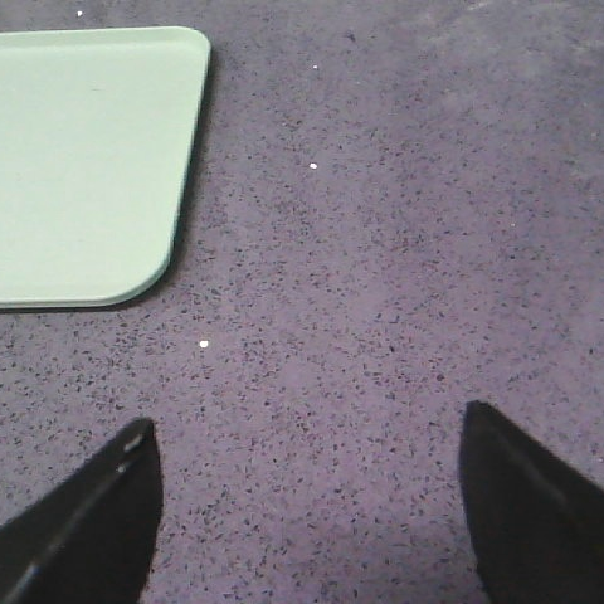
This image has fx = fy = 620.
<question>Along the tool's pointing axis, how far past the tip is the pale green tray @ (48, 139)?</question>
<answer>32.8 centimetres</answer>
<question>My hand camera: how far up or down to the pale green tray from my aim?</question>
<answer>up 1.7 centimetres</answer>
<question>Tell me the sideways distance I'd have to cover to line up with the pale green tray.</question>
<answer>left 17.7 centimetres</answer>
